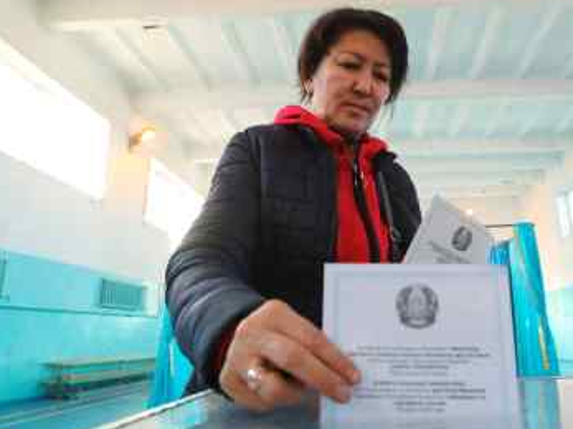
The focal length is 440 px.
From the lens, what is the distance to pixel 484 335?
43 cm

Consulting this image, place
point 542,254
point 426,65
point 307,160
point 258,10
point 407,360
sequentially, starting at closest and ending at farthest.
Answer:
point 407,360 → point 307,160 → point 258,10 → point 426,65 → point 542,254

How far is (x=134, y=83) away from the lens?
196 inches

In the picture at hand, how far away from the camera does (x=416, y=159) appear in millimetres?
6484

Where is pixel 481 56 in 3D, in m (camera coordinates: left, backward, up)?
(-1.84, -4.00, 1.49)

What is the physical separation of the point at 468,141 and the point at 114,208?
4409mm

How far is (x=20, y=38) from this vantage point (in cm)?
363

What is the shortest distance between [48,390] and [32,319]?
57 centimetres

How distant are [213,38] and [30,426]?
10.6ft

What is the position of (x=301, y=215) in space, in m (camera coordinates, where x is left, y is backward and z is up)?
(-0.03, -0.79, 0.00)

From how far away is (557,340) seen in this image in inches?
253

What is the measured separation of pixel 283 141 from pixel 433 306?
20.6 inches

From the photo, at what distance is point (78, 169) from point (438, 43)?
11.3 feet

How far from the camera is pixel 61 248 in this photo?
4.02m

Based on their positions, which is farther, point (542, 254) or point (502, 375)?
point (542, 254)

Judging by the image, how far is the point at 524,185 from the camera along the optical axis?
7.72 m

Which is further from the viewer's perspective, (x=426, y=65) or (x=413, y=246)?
(x=426, y=65)

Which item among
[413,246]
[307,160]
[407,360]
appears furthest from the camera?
[307,160]

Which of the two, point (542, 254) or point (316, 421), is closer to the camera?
point (316, 421)

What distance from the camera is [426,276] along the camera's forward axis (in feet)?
1.43

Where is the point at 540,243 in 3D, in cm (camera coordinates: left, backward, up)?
(-453, -736, -51)

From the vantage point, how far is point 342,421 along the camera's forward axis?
1.35 ft

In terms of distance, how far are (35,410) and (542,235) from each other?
7.42m
